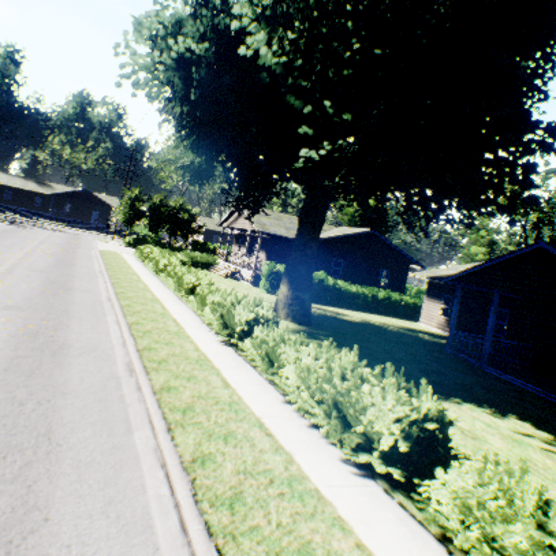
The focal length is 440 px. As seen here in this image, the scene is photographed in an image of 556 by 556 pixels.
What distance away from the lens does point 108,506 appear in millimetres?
5362

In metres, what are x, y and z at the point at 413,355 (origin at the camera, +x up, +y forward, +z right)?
(-3.25, 20.53, 5.83)

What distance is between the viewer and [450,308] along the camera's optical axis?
31.7 meters

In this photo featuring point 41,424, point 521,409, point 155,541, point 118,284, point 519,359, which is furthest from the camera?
point 519,359

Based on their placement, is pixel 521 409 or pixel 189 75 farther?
pixel 189 75

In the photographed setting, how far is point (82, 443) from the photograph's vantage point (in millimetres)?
6502

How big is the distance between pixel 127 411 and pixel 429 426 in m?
5.07

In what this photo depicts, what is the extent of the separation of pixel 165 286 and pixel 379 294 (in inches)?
743

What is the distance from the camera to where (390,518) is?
6.58 metres

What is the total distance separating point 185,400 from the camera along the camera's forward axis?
8.71 meters

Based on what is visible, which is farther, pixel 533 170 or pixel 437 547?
pixel 533 170

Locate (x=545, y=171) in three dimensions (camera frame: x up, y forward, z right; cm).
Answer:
(794, 3279, 1917)

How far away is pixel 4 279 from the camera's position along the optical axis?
16119mm

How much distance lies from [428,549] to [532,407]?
1172 cm

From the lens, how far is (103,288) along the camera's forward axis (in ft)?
62.8

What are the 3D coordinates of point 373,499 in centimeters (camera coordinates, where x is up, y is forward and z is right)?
(-313, 697, 133)

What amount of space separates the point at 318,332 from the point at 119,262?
16.1 metres

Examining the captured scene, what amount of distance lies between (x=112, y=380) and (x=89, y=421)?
1970 millimetres

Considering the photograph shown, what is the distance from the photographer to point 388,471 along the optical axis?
8062mm

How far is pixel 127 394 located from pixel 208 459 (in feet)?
8.78

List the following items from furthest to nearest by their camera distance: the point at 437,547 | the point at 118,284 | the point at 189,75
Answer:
the point at 118,284 > the point at 189,75 > the point at 437,547

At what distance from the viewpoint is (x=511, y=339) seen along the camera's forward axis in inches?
1042

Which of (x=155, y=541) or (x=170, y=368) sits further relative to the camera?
(x=170, y=368)
